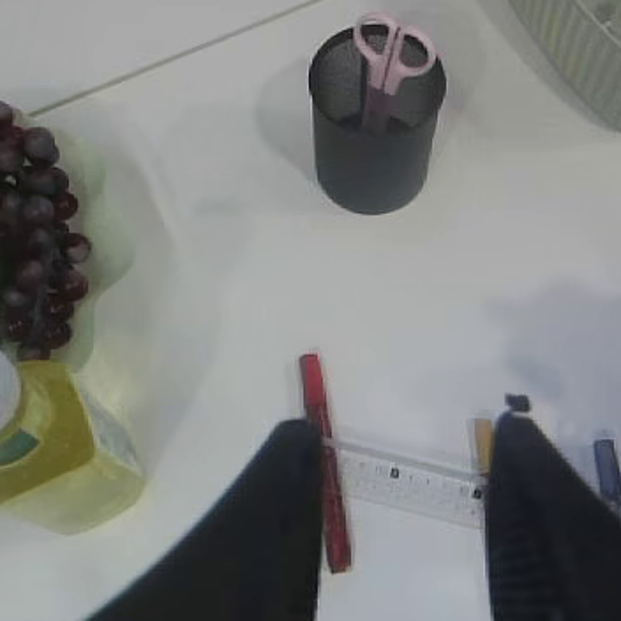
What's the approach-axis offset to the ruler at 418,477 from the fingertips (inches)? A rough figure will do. roughly 13 in
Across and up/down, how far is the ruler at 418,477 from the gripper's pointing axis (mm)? right: 12 mm, then down: 244 mm
